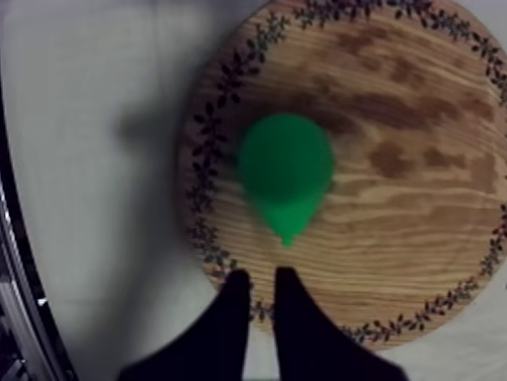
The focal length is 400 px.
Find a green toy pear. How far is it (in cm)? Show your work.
Pixel: (285, 167)
Endpoints: (253, 126), (319, 205)
Size in pixels = √((319 − 253)² + (205 − 126)²) = 103 px
Real size ≈ 6.5 cm
Distance from the camera = focal length × real size ÷ size in pixels = 400 × 6.5 ÷ 103 = 25.2 cm
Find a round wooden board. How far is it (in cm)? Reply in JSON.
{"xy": [413, 203], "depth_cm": 30.5}
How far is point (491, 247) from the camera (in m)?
0.318
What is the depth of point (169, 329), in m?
0.306
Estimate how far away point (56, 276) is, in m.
0.284
